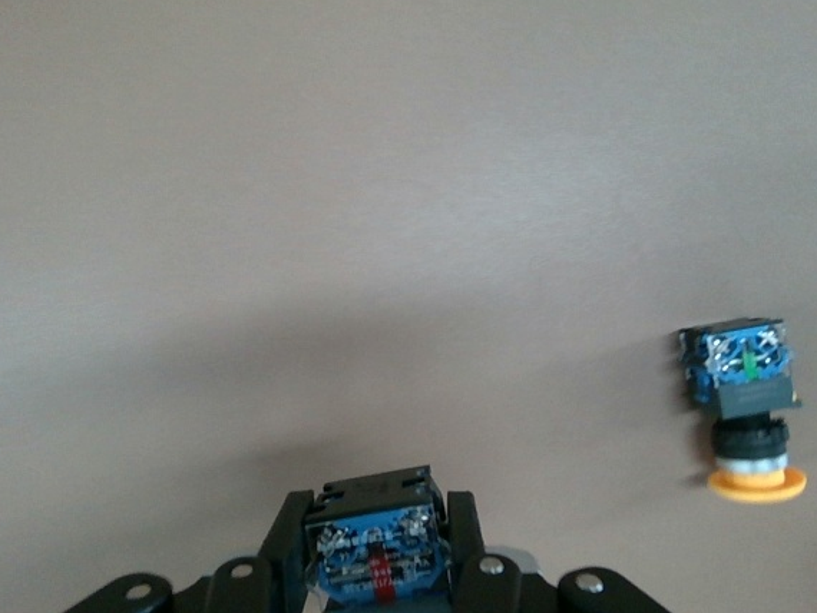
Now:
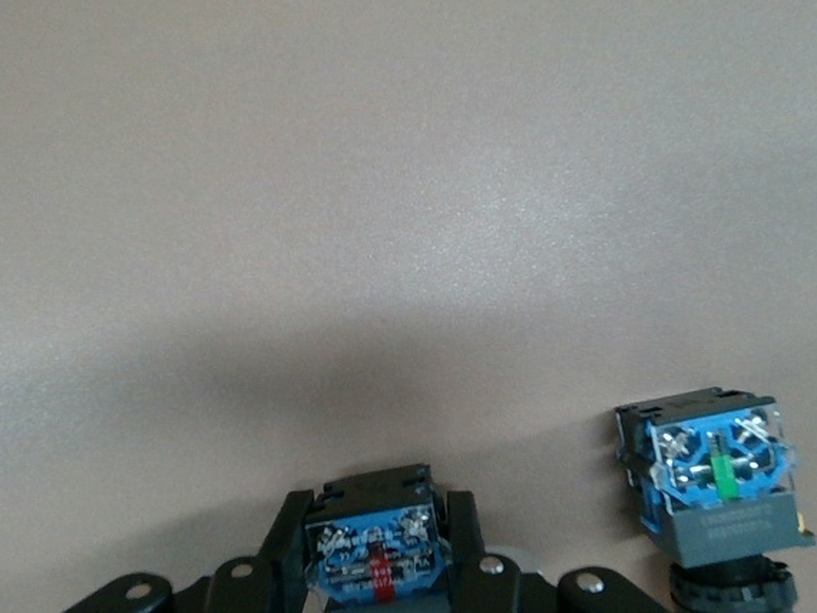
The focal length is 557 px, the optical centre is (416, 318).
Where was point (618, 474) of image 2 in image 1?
[680, 371]
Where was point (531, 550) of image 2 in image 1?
[623, 418]
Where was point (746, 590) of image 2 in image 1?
[759, 432]
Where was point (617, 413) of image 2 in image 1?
[680, 332]
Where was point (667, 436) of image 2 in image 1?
[717, 341]
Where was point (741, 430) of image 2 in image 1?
[761, 338]
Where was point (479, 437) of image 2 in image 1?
[593, 346]
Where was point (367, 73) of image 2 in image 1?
[530, 112]
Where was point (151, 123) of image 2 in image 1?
[389, 142]
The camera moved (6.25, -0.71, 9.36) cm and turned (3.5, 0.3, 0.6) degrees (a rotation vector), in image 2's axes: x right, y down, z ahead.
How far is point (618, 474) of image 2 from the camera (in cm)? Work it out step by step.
Match in image 1: (680, 371)
Lens distortion: small
Corrected for the turn = (680, 371) rotated by (-3.5, -0.3, -0.6) degrees = (679, 403)
Parallax in y = 403 - 474 = -71 px
Pixels from centre = 403 - 318 = 85 px
Depth = (focal length · move down - pixels from centre · move ahead) / parallax = (557 · (-0.71) - 85 · 9.36) / (-71) = (-395.47 - 795.6) / (-71) = -1191.07 / (-71) = 16.8 cm
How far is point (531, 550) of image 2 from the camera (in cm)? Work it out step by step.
Match in image 1: (623, 418)
Lens distortion: small
Corrected for the turn = (623, 418) rotated by (-3.5, -0.3, -0.6) degrees = (624, 451)
Parallax in y = 451 - 550 = -99 px
Pixels from centre = 451 - 318 = 133 px
Depth = (focal length · move down - pixels from centre · move ahead) / parallax = (557 · (-0.71) - 133 · 9.36) / (-99) = (-395.47 - 1244.88) / (-99) = -1640.35 / (-99) = 16.6 cm
